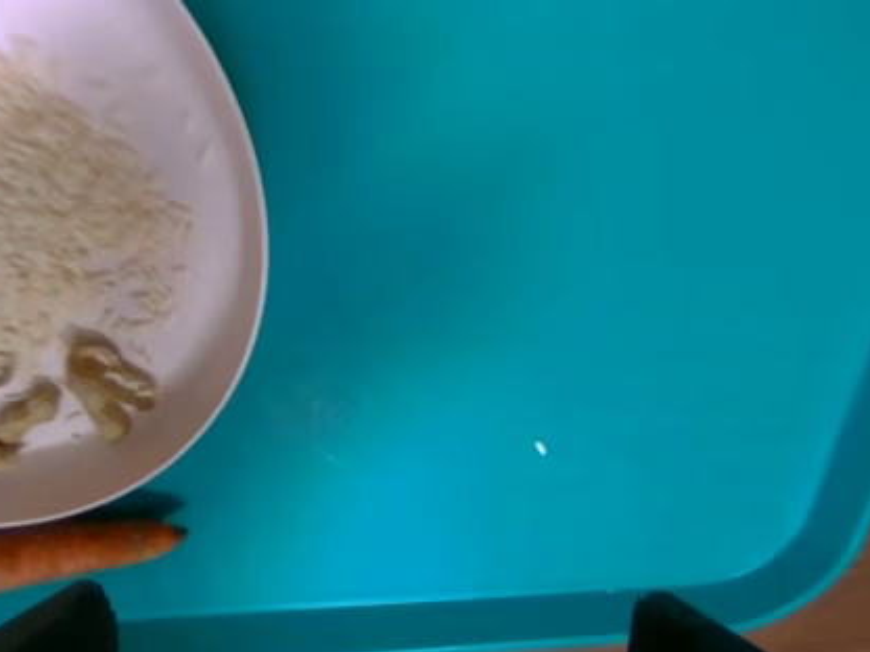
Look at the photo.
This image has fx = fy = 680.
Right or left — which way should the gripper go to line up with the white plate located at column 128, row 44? left
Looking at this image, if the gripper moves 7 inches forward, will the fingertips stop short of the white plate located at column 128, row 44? Nope
